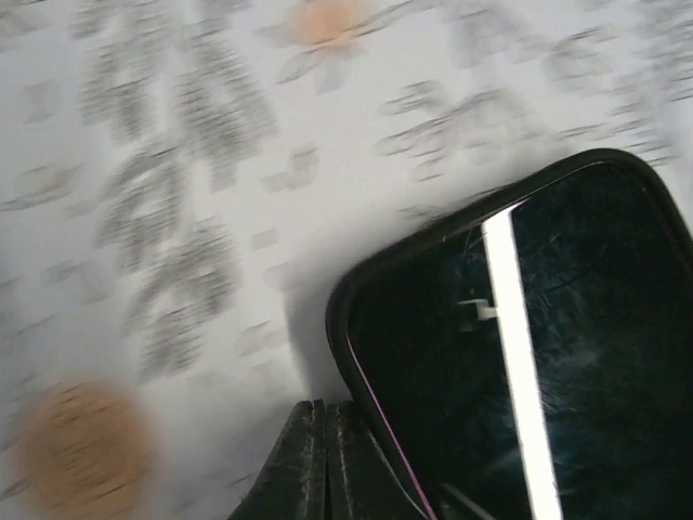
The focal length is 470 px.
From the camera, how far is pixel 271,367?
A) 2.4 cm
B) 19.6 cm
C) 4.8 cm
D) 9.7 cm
D
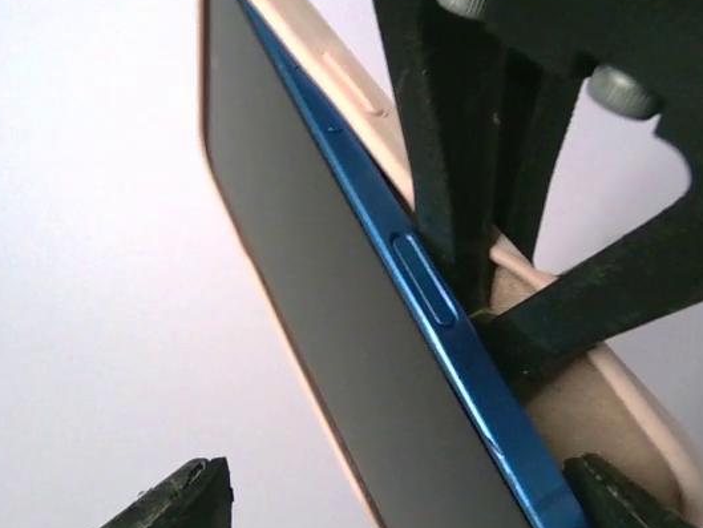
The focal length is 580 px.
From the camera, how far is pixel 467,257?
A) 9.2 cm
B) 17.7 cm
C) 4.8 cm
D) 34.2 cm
A
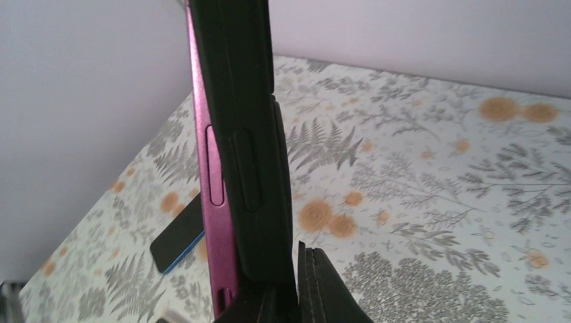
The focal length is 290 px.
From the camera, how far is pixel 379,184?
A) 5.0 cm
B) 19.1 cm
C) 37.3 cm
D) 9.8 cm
C
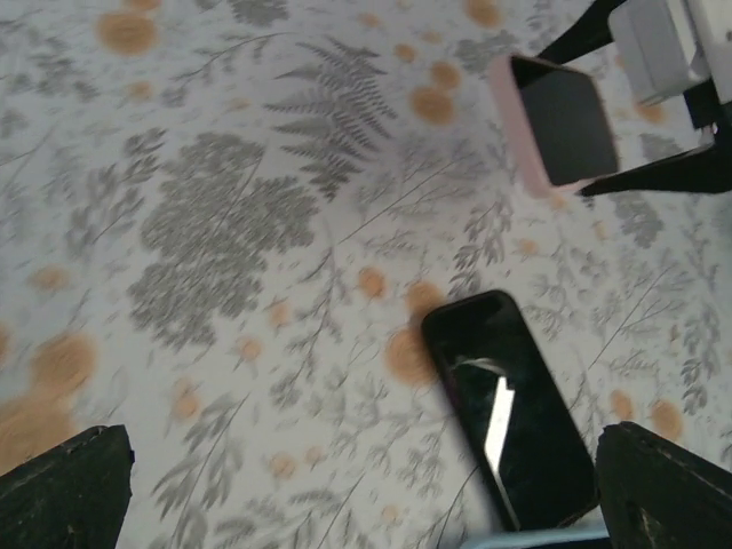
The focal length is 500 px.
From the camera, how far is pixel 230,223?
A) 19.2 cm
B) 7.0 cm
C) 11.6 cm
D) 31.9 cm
D
